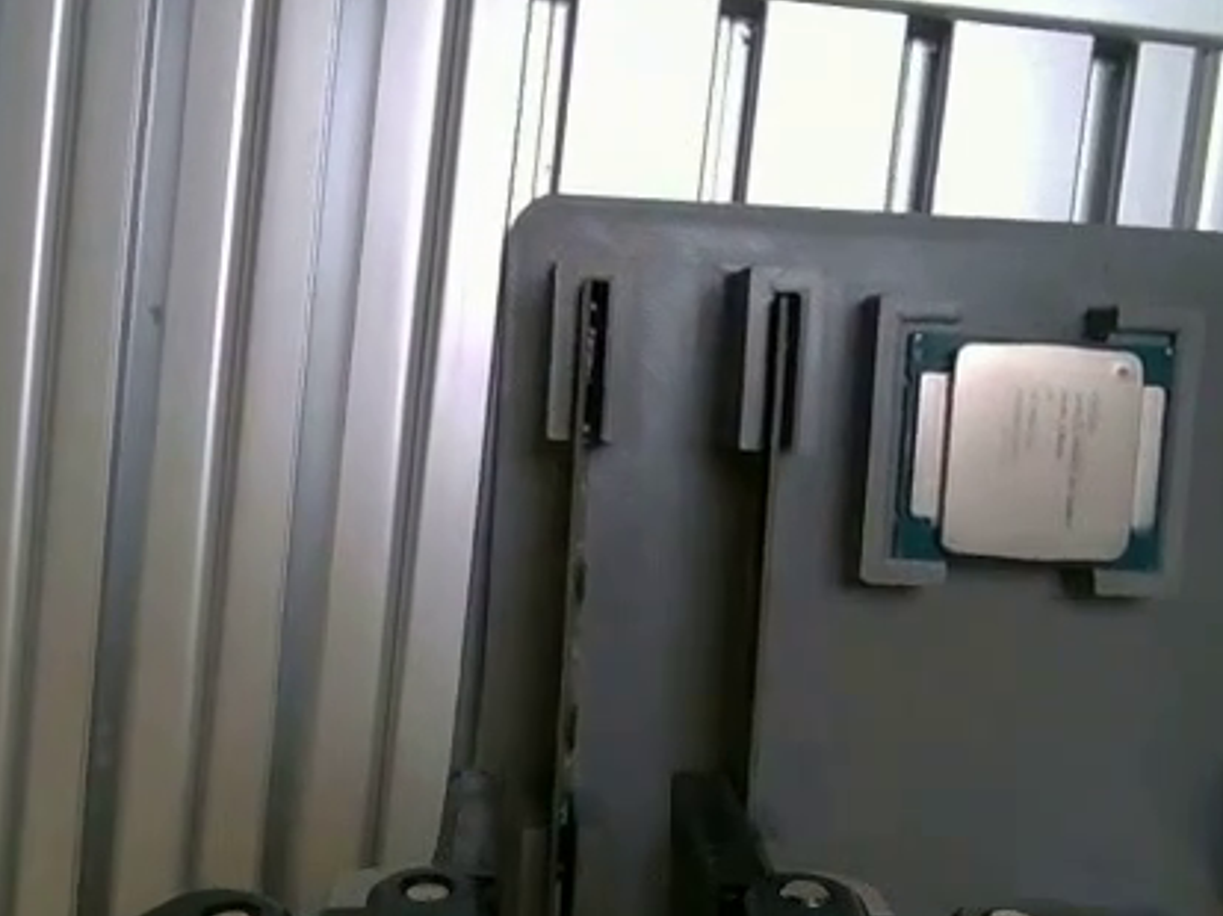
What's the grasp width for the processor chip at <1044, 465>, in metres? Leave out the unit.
0.039
